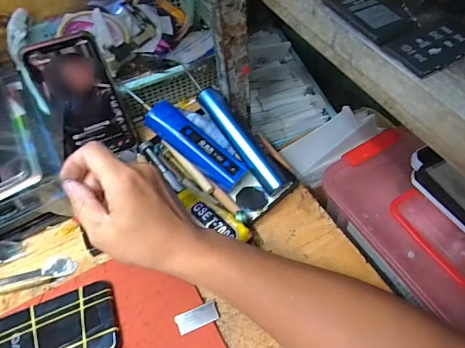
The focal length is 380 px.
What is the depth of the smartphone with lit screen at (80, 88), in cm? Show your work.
Edges: (70, 35), (117, 154)
Actual size ≈ 14.9 cm
Size in pixels = √((117 - 70)² + (154 - 35)²) = 128 px
Depth = focal length × actual size / size in pixels = 380 × 14.9 / 128 = 44.2 cm
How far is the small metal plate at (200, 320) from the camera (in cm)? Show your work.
Edges: (177, 327), (217, 309)
Actual size ≈ 4.3 cm
Size in pixels = √((217 - 177)² + (327 - 309)²) = 44 px
Depth = focal length × actual size / size in pixels = 380 × 4.3 / 44 = 37.1 cm
